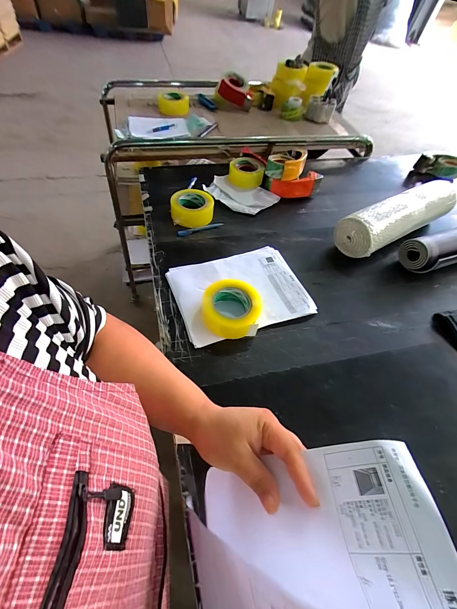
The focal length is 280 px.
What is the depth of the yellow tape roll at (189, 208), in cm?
80.7
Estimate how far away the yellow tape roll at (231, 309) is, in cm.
60.2
